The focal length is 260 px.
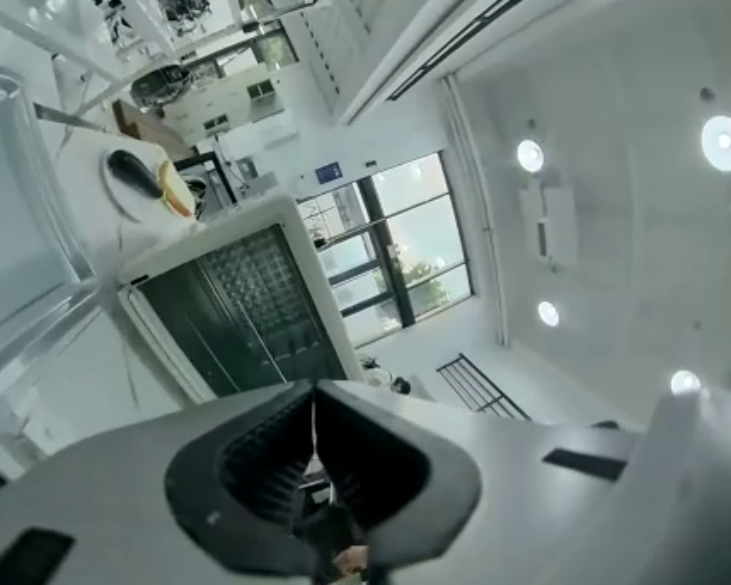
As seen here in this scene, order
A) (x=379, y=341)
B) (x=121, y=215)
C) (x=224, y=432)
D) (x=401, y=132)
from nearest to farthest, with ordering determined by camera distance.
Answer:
1. (x=224, y=432)
2. (x=121, y=215)
3. (x=401, y=132)
4. (x=379, y=341)

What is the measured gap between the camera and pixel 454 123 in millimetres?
4260

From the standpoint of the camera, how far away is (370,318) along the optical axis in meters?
5.431

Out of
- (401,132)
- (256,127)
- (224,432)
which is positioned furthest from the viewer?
(401,132)

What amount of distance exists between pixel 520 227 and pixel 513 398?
3.153 metres

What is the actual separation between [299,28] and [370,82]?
2471 millimetres

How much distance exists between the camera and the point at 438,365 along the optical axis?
5.344 meters

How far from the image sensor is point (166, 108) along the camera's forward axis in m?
2.532

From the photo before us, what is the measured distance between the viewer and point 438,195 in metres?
5.030

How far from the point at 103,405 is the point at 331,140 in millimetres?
4647

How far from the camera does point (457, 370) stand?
5338 mm

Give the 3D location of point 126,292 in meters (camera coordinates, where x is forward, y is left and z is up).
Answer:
(0.233, 0.287, -0.010)

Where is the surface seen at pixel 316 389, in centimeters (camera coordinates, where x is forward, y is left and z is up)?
(10.3, 1.9, -4.0)

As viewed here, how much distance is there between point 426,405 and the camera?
0.089 metres

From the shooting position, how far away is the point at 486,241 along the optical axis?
5.101m

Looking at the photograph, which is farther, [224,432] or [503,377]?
[503,377]

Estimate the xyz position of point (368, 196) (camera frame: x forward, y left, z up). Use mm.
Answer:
(4583, -103, 1753)

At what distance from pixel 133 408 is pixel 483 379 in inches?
228.64

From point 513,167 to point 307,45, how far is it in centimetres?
425.3

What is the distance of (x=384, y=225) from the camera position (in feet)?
15.987

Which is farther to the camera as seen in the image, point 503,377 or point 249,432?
point 503,377

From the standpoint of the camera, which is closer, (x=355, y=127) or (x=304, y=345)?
(x=304, y=345)

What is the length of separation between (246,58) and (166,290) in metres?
4.975
